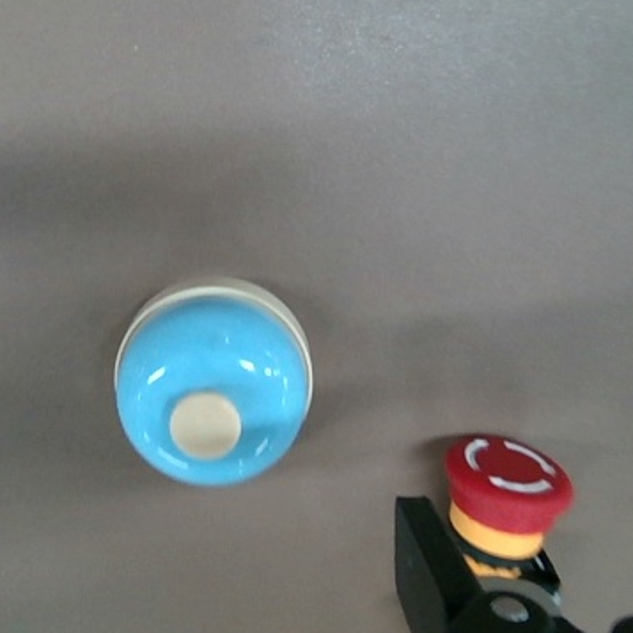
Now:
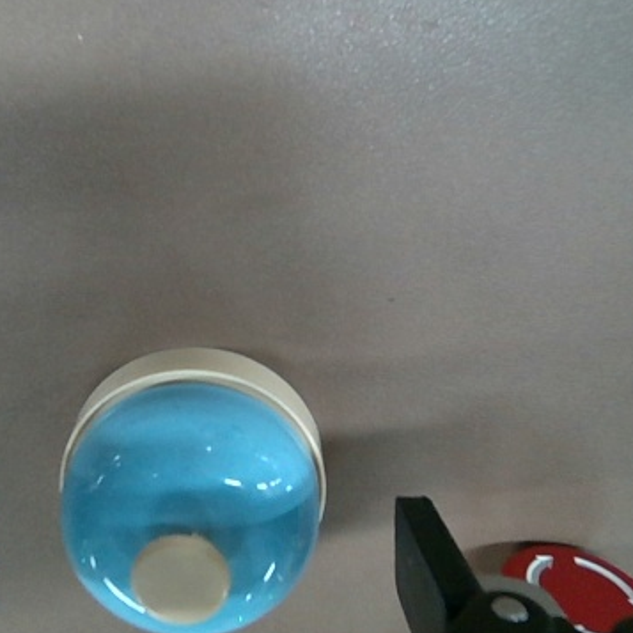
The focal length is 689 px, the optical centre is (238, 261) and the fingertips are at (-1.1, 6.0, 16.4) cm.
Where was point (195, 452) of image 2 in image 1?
[217, 342]
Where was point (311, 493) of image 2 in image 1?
[301, 385]
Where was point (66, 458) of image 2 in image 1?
[118, 358]
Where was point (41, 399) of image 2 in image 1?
[97, 316]
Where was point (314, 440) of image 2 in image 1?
[307, 352]
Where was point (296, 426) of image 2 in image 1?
[293, 336]
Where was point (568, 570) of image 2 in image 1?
[498, 450]
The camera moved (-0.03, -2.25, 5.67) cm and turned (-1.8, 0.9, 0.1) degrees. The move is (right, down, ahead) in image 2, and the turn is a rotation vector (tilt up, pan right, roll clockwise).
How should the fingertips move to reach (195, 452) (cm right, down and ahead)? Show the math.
Same point in image 1: (217, 342)
Lens distortion: small
With the camera's turn undone = (217, 342) rotated by (1.8, -0.9, -0.1) degrees = (206, 320)
Parallax in y = 320 − 452 = -132 px
Pixels from centre = 320 − 261 = 59 px
Depth = (focal length × move down − pixels from centre × move ahead) / parallax = (689 × (-2.25) − 59 × 5.67) / (-132) = (-1550.25 − 334.53) / (-132) = -1884.78 / (-132) = 14.3 cm
Right of the camera = (x − centre x) × depth / focal length = (195 − 238) × 14.3 / 689 = -0.9 cm
Down from the camera = (y − centre y) × depth / focal length = (452 − 261) × 14.3 / 689 = 4.0 cm
Offset = (right, down, depth) − fingertips = (-0.9, 4.0, 14.3) − (-1.1, 6.0, 16.4) = (0.2, -2.0, -2.1) cm
Between the fingers? no
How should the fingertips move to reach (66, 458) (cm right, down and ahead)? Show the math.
Same point in image 1: (118, 358)
Lens distortion: small
With the camera's turn undone = (118, 358) rotated by (1.8, -0.9, -0.1) degrees = (107, 336)
Parallax in y = 336 − 458 = -122 px
Pixels from centre = 336 − 261 = 75 px
Depth = (focal length × move down − pixels from centre × move ahead) / parallax = (689 × (-2.25) − 75 × 5.67) / (-122) = (-1550.25 − 425.25) / (-122) = -1975.5 / (-122) = 16.2 cm
Right of the camera = (x − centre x) × depth / focal length = (66 − 238) × 16.2 / 689 = -4.0 cm
Down from the camera = (y − centre y) × depth / focal length = (458 − 261) × 16.2 / 689 = 4.6 cm
Offset = (right, down, depth) − fingertips = (-4.0, 4.6, 16.2) − (-1.1, 6.0, 16.4) = (-2.9, -1.4, -0.2) cm
Between the fingers? maybe
